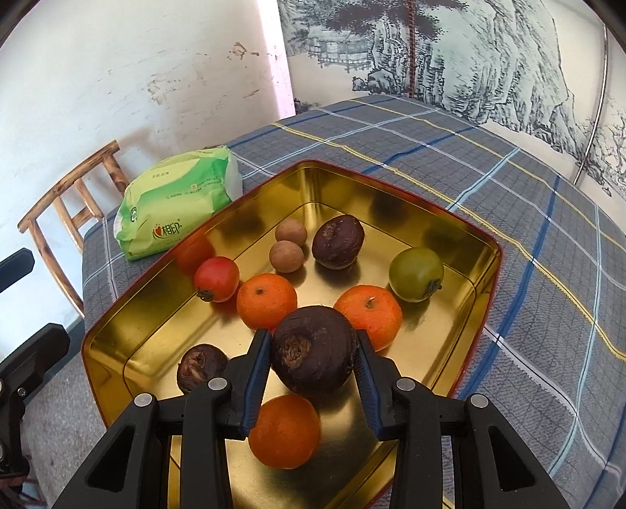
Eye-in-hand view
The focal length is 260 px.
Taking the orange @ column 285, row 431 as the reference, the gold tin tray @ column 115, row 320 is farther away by 0.036 m.
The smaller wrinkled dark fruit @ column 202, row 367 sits 0.124 m from the camera.
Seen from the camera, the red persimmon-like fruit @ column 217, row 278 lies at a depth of 0.161 m.
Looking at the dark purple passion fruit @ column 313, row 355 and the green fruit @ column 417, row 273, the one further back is the green fruit.
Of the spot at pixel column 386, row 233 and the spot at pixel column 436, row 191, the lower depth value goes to the spot at pixel column 386, row 233.
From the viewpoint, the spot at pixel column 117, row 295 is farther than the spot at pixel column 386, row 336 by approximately 0.064 m.
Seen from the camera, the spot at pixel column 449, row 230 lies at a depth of 0.162 m.
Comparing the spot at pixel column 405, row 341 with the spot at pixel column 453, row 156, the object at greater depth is the spot at pixel column 453, row 156.
